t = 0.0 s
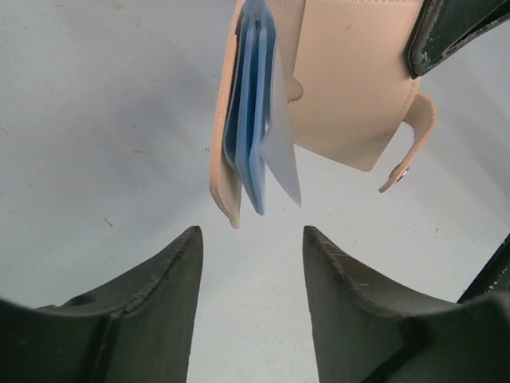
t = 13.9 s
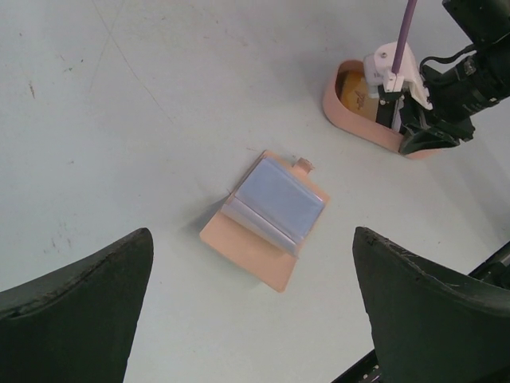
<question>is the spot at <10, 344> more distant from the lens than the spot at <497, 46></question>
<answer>No</answer>
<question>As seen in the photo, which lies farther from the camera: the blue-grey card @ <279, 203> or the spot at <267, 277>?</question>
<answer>The blue-grey card @ <279, 203></answer>
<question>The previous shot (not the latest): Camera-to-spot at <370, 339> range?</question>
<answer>2.4 inches</answer>
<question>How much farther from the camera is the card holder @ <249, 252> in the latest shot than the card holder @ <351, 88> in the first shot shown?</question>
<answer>7.9 inches</answer>
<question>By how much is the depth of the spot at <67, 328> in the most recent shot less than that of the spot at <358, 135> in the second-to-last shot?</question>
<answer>3.9 inches</answer>
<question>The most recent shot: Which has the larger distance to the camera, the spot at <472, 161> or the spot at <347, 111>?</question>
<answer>The spot at <472, 161></answer>
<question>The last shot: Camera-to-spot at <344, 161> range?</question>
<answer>18.6 inches</answer>
